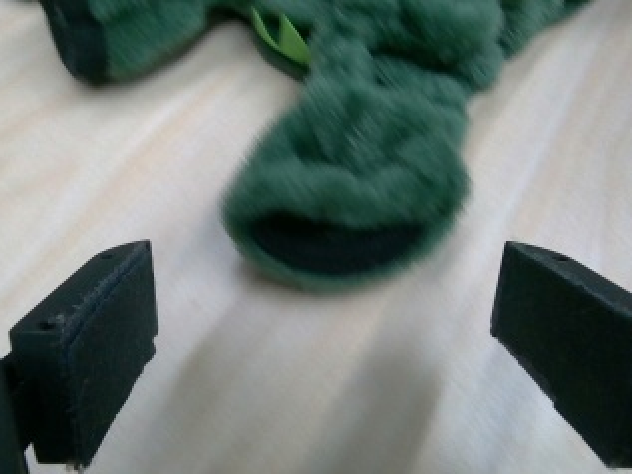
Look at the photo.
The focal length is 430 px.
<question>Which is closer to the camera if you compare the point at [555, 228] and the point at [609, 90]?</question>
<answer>the point at [555, 228]</answer>
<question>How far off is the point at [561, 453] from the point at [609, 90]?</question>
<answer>13.9 cm</answer>
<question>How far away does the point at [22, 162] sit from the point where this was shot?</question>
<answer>14.1 cm</answer>
